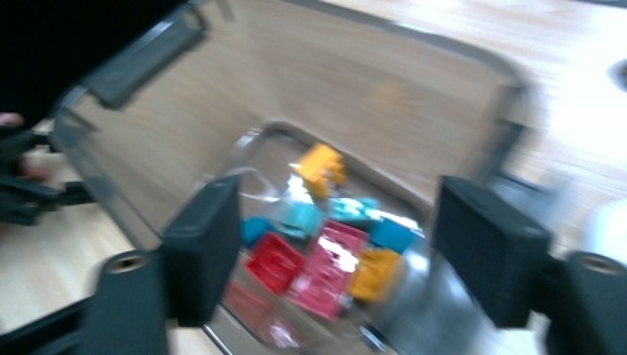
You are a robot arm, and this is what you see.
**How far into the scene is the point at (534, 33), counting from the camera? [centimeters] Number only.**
31.9

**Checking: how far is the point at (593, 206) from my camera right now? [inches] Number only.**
8.8

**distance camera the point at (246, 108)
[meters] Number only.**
0.316

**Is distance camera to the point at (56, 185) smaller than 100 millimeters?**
no

